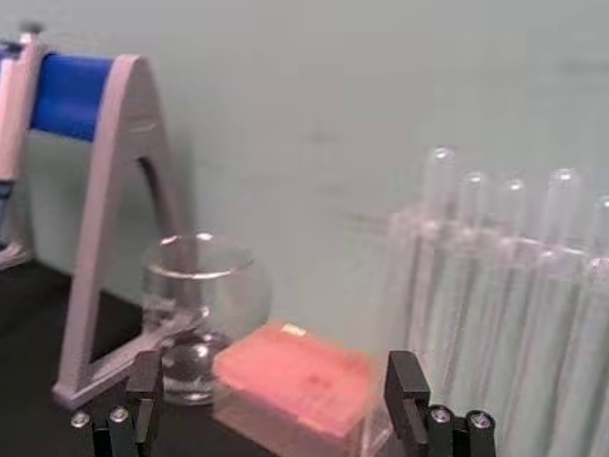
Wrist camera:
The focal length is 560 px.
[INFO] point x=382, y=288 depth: 45.0 cm
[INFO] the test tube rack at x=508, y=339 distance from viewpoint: 40.1 cm
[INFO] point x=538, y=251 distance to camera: 35.0 cm
